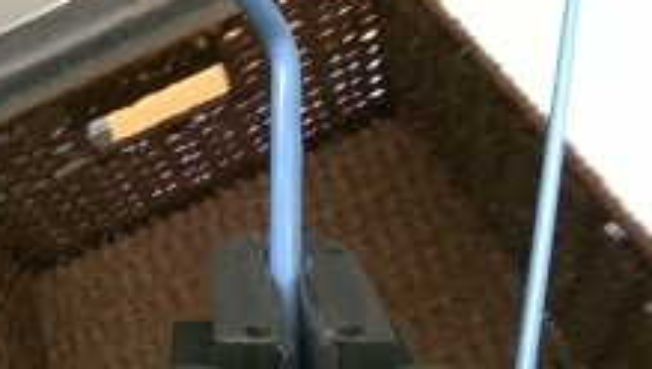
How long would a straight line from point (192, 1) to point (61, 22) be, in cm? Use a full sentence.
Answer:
The segment joining point (192, 1) and point (61, 22) has a length of 29.4 cm.
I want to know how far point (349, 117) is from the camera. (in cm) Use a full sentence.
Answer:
The distance from the camera to point (349, 117) is 41.1 cm.
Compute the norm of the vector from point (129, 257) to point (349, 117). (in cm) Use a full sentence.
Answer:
From point (129, 257) to point (349, 117) it is 16.0 cm.
